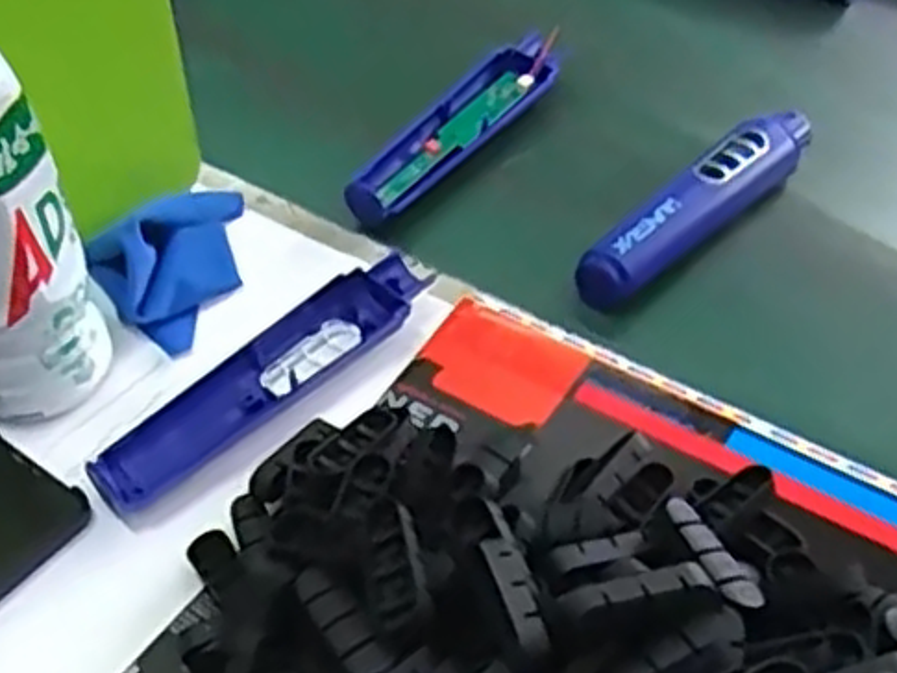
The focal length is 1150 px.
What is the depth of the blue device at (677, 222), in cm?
58.6
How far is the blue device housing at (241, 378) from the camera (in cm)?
49.2
